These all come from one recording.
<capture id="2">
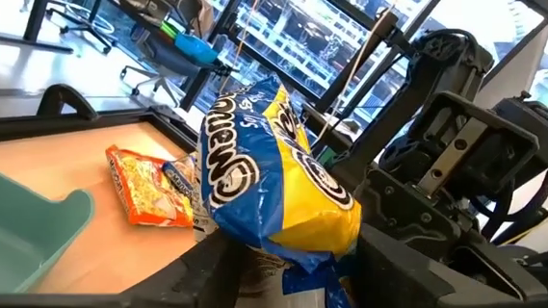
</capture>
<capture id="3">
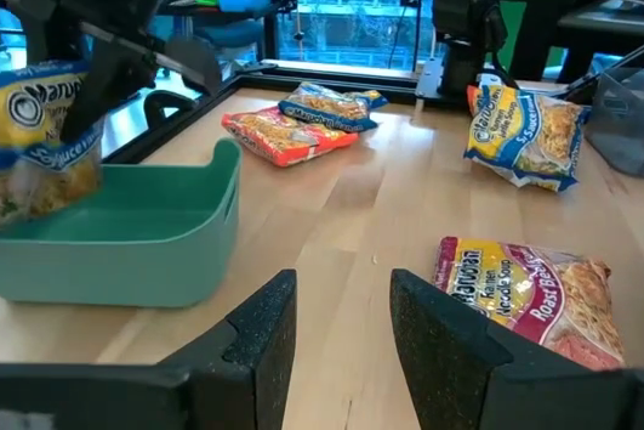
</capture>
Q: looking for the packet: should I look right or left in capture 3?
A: right
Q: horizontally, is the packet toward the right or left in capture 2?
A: left
